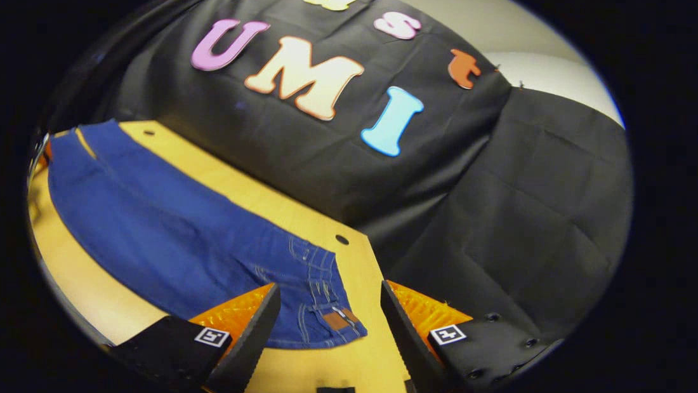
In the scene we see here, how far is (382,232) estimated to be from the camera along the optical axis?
90.6 centimetres

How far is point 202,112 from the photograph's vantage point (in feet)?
1.902

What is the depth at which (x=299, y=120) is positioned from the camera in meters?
0.645

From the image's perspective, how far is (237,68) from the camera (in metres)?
0.531

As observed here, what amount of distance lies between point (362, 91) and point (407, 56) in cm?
30.6

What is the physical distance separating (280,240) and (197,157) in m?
0.504

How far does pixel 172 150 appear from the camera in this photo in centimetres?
50.1

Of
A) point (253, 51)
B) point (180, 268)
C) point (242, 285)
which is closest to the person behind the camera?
point (180, 268)

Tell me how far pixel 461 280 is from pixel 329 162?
2.544ft

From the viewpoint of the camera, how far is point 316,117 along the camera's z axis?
65.1 centimetres

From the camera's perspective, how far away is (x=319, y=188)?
2.481ft

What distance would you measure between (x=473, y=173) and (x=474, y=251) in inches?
16.00

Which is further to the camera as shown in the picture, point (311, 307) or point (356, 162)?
point (356, 162)

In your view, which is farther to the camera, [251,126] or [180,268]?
[251,126]

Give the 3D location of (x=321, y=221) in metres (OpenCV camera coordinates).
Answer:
(-0.102, 0.108, 0.744)

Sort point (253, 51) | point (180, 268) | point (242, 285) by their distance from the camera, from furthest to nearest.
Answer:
point (253, 51)
point (242, 285)
point (180, 268)

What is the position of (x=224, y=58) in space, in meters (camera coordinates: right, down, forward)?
(-0.466, -0.620, 0.495)

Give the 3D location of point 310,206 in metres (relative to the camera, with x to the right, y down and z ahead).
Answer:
(-0.151, 0.046, 0.791)

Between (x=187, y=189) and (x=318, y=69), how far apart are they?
2.034 feet

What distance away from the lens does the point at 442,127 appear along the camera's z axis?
2.457 ft

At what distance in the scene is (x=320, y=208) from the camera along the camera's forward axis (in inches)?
31.62

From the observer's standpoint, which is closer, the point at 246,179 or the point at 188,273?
the point at 188,273

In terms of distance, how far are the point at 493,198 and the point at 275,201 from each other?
2.925ft
